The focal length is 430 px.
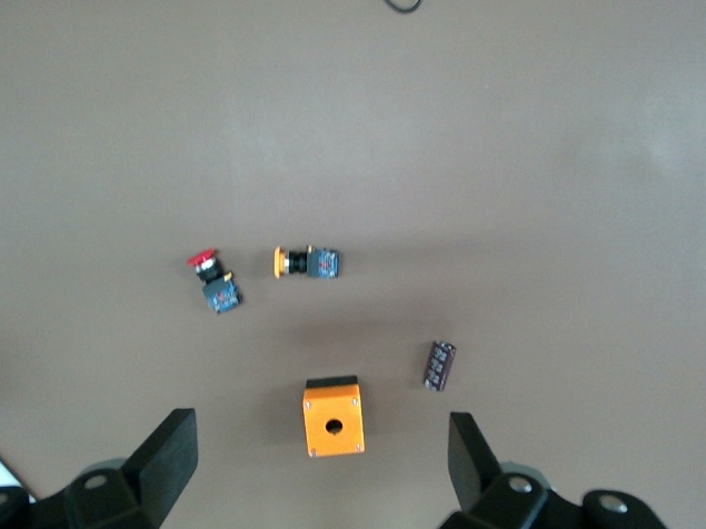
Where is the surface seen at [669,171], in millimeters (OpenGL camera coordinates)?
(419, 123, -562)

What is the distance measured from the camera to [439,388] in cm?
57.4

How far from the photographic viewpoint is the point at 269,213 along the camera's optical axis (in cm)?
55.2

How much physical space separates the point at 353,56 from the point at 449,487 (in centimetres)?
61.1

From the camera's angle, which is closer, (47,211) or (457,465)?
(457,465)

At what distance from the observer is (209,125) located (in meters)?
0.53

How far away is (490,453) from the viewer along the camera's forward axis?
0.12 m

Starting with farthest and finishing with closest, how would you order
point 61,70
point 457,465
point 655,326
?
1. point 655,326
2. point 61,70
3. point 457,465

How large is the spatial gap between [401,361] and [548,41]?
451 millimetres

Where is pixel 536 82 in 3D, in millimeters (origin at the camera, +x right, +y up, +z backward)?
(230, 228, -536)

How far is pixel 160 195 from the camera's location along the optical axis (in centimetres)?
54.2

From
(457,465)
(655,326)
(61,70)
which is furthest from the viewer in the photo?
(655,326)

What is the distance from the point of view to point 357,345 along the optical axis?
0.59m

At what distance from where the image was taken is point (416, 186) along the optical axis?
1.812ft

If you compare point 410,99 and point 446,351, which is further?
point 446,351

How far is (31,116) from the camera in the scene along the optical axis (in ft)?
1.71

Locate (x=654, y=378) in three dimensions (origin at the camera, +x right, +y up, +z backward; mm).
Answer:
(435, -165, -613)

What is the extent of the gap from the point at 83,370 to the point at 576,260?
68.3cm

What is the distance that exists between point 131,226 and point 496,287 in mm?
484

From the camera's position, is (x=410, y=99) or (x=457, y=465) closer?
(x=457, y=465)

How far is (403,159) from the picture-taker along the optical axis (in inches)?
21.49

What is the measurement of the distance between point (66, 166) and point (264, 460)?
470 mm

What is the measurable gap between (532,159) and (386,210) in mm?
199
